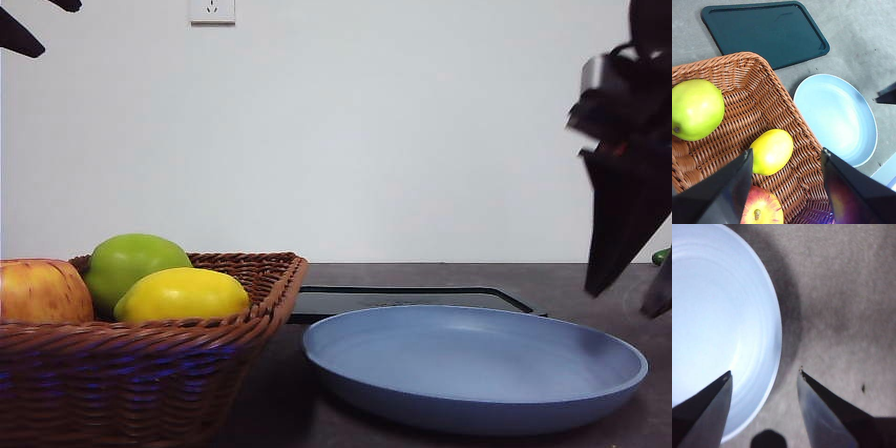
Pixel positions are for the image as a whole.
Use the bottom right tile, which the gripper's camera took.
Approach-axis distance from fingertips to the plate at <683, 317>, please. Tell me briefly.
Approximately 9.6 cm.

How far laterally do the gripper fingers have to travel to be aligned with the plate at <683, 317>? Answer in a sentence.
It comes to 8.2 cm left.

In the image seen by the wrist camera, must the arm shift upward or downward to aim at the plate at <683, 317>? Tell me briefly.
Up from the camera's view.

